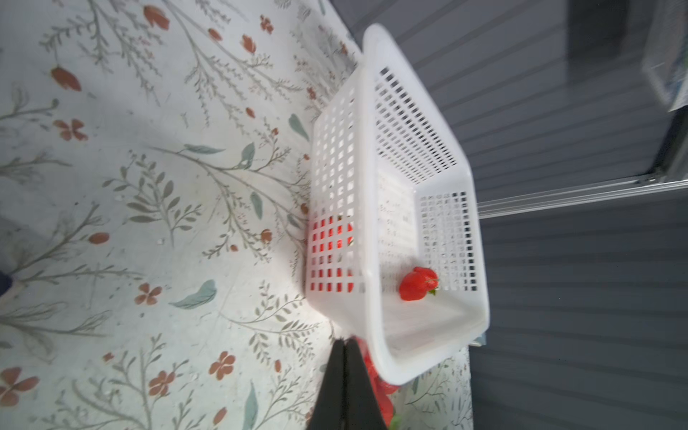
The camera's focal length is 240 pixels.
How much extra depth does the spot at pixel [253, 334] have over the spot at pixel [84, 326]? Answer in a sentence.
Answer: Along the optical axis, the spot at pixel [253, 334] is offset behind the spot at pixel [84, 326] by 2.7 inches.
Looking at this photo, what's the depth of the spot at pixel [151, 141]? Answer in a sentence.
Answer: The spot at pixel [151, 141] is at a depth of 6.1 inches.
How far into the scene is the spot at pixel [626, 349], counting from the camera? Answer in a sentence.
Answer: The camera sees the spot at pixel [626, 349] at a depth of 20.2 inches.
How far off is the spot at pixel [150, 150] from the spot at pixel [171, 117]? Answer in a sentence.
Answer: A string stretched from the spot at pixel [171, 117] to the spot at pixel [150, 150] would measure 1.1 inches.
